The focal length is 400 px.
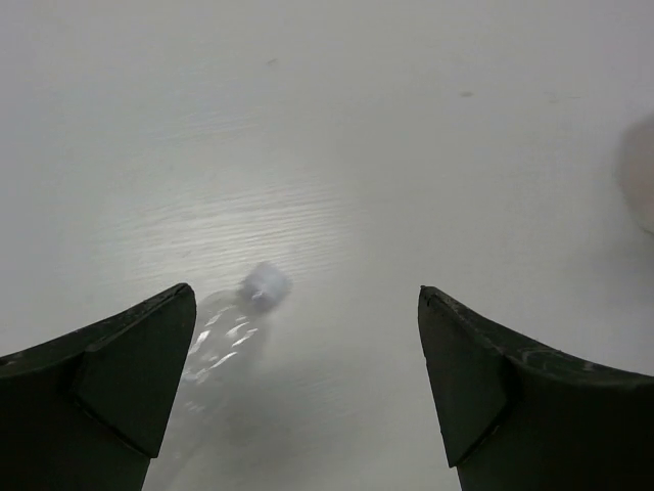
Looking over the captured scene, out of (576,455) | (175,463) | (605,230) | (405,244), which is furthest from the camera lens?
(605,230)

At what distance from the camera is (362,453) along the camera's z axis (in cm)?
33.4

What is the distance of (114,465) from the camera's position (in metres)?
0.09

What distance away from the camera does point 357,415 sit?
33.7 cm

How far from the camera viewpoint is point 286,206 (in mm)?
345

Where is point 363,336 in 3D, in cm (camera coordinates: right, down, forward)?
(3.8, 7.5, 34.8)

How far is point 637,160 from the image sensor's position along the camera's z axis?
17.68 inches

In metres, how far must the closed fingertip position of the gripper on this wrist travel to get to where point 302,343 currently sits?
0.20

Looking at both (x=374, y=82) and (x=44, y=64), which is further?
(x=374, y=82)

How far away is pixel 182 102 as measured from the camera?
1.097 feet

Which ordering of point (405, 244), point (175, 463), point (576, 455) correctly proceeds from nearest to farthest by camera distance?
point (576, 455) < point (175, 463) < point (405, 244)

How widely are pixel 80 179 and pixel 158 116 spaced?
80 millimetres

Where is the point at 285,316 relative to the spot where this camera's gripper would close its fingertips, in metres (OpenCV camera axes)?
(-0.023, 0.039, 0.184)

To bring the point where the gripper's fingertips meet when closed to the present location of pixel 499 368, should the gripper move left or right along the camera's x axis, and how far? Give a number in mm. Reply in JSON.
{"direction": "right", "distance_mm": 42}

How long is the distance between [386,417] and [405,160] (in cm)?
23.3

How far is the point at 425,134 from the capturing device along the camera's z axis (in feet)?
1.27

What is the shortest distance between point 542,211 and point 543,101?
0.12 metres

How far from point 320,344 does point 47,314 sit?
0.683ft

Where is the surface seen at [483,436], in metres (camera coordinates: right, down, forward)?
(0.037, 0.042, 0.089)

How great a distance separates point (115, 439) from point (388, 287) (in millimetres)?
288

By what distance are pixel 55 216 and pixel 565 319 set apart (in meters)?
0.47

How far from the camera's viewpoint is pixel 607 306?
1.358 feet

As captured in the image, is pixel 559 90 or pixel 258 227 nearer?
pixel 258 227

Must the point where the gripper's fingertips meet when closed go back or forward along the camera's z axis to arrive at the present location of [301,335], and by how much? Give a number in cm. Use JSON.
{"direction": "forward", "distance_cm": 18.5}

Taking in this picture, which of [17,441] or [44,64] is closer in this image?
[17,441]

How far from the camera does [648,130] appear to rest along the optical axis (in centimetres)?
45.9

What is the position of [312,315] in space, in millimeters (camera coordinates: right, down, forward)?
(-6, 56, 339)
